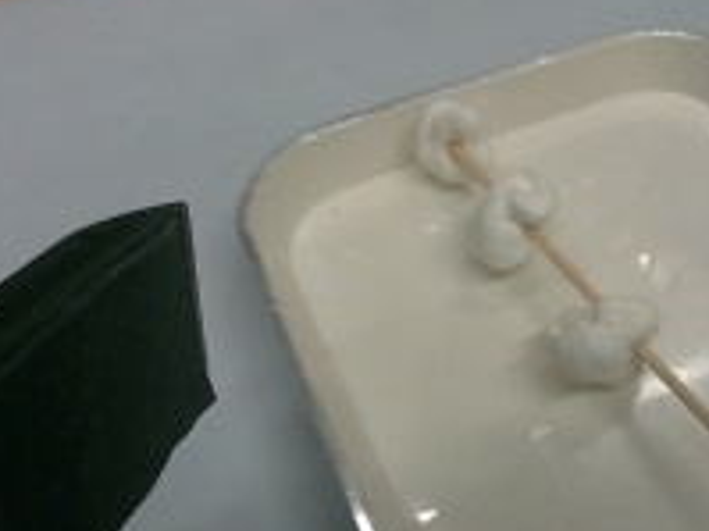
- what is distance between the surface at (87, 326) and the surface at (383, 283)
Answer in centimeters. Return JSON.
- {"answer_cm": 12.3}
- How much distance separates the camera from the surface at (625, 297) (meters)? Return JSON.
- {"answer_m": 0.167}
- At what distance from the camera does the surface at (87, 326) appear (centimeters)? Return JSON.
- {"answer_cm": 7.5}
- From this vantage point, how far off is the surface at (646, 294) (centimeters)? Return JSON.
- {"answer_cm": 18.1}
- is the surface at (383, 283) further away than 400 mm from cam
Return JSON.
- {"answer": false}
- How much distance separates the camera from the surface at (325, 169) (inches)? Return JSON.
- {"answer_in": 8.2}
